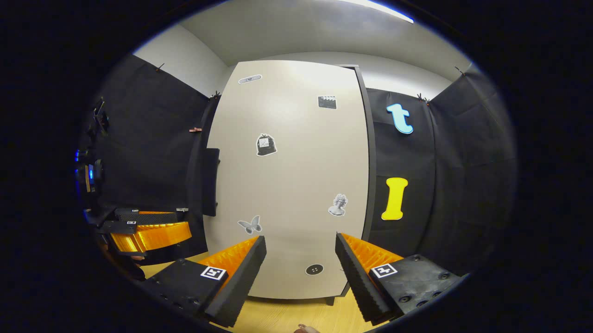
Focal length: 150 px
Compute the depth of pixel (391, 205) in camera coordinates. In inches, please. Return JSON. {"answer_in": 28.8}
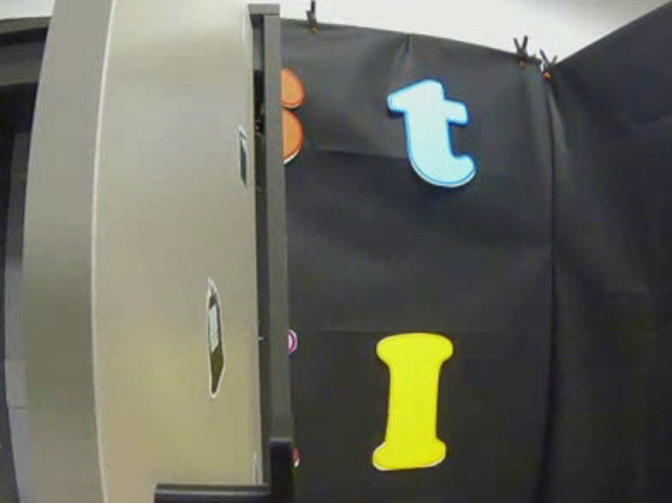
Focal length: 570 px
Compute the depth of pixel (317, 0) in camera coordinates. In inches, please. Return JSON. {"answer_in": 48.6}
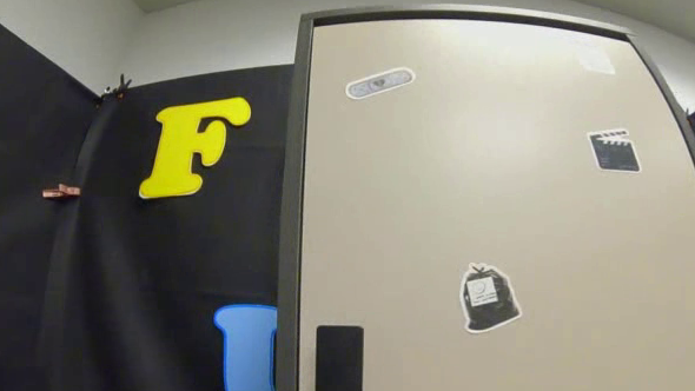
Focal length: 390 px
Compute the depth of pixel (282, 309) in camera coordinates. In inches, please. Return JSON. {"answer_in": 10.5}
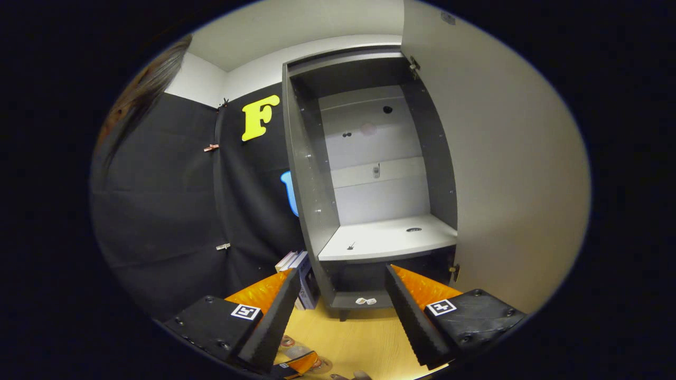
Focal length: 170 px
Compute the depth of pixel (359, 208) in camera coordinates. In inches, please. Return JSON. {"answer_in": 24.7}
